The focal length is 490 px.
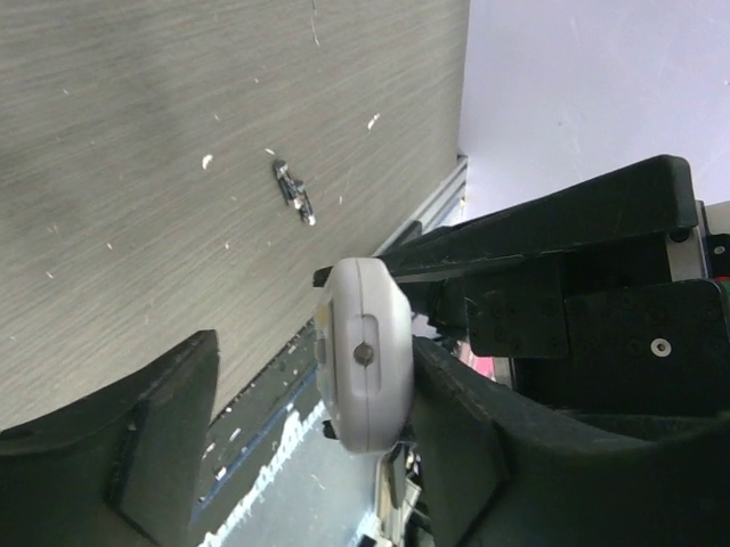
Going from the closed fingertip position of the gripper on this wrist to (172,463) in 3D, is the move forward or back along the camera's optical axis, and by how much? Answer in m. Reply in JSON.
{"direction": "back", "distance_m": 0.055}

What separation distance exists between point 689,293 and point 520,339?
0.198 ft

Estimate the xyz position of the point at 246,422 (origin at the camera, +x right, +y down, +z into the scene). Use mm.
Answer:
(-102, 128, 415)

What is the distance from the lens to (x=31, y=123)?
7.85 inches

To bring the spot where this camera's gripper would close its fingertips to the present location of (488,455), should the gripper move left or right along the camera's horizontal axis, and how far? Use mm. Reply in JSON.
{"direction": "right", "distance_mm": 35}

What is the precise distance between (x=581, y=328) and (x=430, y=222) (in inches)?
21.91

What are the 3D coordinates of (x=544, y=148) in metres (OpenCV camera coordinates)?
(0.263, -0.184, 0.751)

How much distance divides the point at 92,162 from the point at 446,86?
52.1cm

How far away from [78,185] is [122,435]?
19.9 centimetres

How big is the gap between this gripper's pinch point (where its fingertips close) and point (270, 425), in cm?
33.0

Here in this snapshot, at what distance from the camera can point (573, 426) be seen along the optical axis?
0.076m

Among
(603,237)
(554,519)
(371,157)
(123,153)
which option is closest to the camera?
(554,519)

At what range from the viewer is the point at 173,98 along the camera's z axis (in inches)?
10.42

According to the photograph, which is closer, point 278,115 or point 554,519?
point 554,519

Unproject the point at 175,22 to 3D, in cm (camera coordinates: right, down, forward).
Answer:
(-10.2, -13.5, 25.4)

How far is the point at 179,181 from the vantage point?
0.931 feet

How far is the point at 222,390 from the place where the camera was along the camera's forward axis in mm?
374

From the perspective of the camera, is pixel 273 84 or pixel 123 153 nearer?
pixel 123 153

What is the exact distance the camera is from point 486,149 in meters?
0.791

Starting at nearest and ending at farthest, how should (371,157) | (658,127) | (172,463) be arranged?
(172,463) → (371,157) → (658,127)

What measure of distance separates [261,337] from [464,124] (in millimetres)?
528

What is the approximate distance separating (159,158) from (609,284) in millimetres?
229

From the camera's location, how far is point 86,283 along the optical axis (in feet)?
0.796

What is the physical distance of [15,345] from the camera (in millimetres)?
216

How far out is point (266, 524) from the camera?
49.2 centimetres

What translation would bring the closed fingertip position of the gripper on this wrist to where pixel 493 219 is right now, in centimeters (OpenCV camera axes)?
(6.1, -3.7, 2.6)

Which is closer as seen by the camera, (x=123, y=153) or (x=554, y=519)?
(x=554, y=519)
